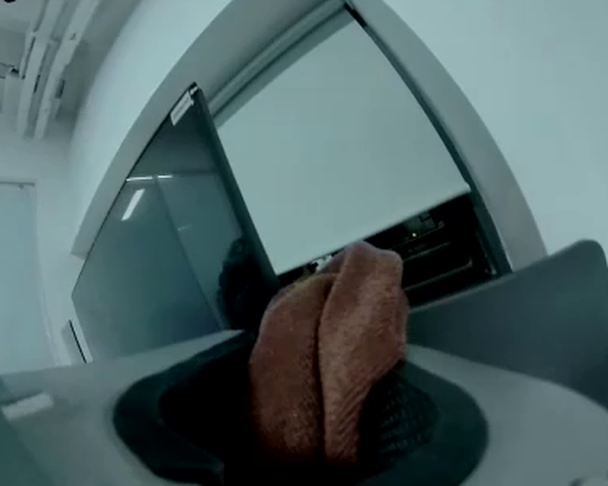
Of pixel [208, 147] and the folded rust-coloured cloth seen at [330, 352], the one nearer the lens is the folded rust-coloured cloth seen at [330, 352].
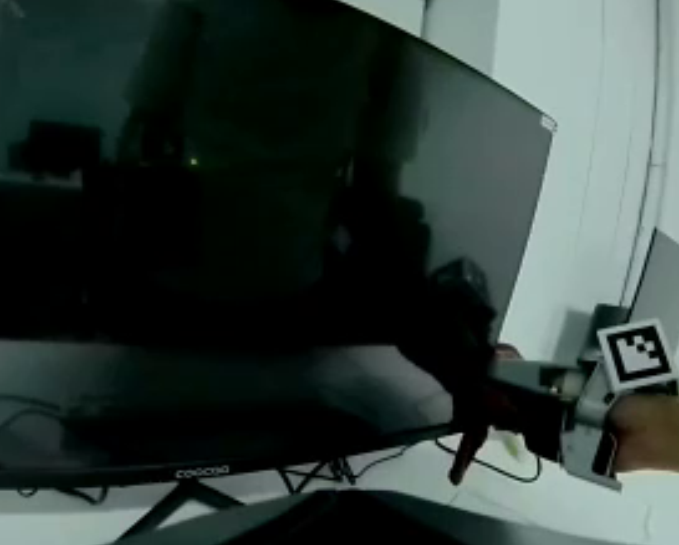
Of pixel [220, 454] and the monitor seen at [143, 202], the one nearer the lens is the monitor seen at [143, 202].
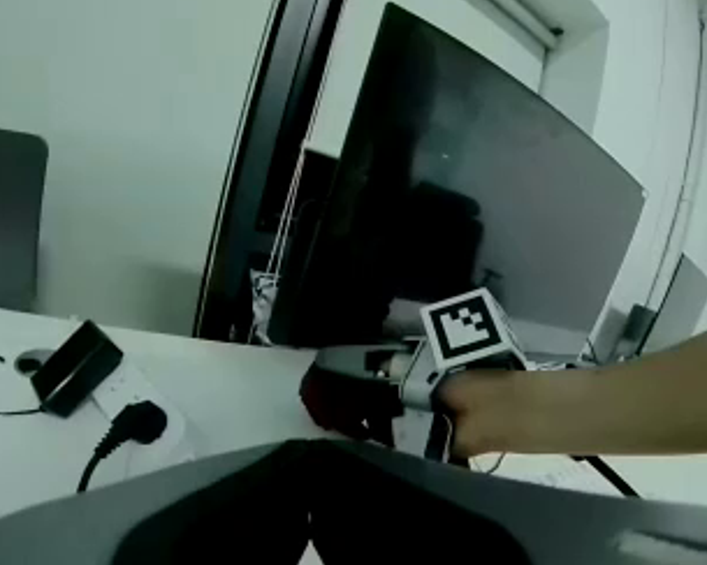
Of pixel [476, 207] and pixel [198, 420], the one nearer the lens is pixel [198, 420].
